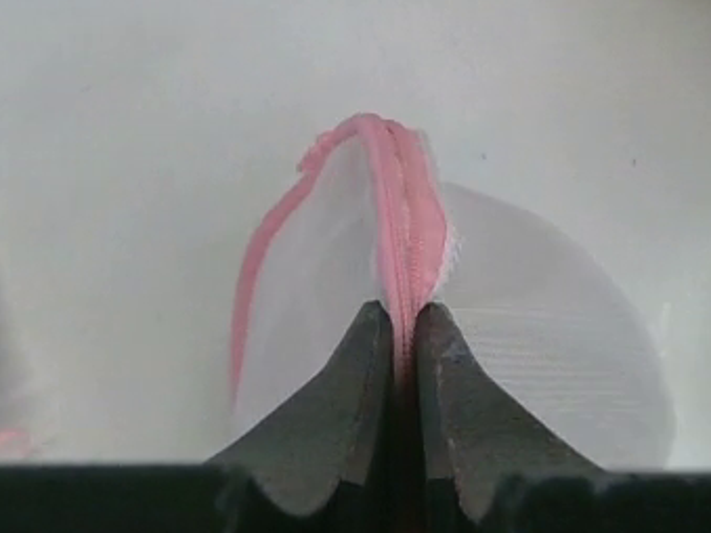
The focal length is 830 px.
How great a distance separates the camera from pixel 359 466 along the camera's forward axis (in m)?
0.079

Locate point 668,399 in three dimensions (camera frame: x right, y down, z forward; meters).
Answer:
(0.146, 0.062, 0.379)

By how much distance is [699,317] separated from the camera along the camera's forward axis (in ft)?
1.270

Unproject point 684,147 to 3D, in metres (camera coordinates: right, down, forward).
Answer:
(0.169, -0.061, 0.410)

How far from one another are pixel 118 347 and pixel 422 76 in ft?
0.691

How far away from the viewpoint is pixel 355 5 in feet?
1.500

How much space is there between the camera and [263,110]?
447mm

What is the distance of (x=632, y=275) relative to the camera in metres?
0.397

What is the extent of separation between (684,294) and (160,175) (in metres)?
0.276

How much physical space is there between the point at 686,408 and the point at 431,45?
22.9cm

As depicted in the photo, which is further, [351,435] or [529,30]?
[529,30]

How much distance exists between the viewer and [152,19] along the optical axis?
1.548 ft

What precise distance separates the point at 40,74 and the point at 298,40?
0.148m

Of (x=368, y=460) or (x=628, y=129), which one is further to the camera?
(x=628, y=129)

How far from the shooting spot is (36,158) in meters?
0.457

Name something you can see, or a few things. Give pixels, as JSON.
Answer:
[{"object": "laundry bag", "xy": [548, 338]}]

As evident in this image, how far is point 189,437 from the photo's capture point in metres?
0.405

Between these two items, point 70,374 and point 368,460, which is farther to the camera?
point 70,374
